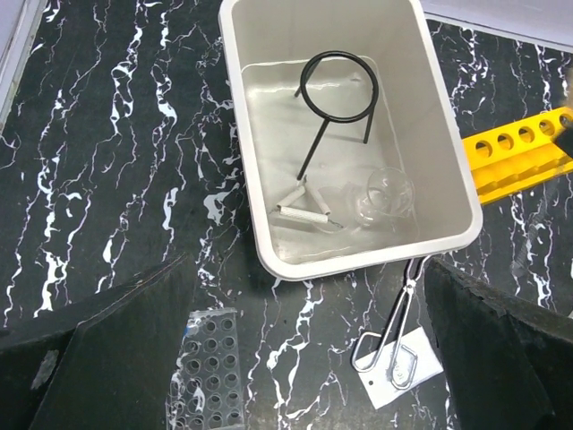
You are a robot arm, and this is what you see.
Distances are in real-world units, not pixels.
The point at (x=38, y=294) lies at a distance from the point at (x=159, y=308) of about 39.9 centimeters.
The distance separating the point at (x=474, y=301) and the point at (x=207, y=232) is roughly 39.8 centimeters.
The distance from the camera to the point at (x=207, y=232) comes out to 47.1 centimeters.
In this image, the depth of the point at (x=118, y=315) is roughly 9.5 centimeters.
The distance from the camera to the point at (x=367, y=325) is 46.3 centimeters.
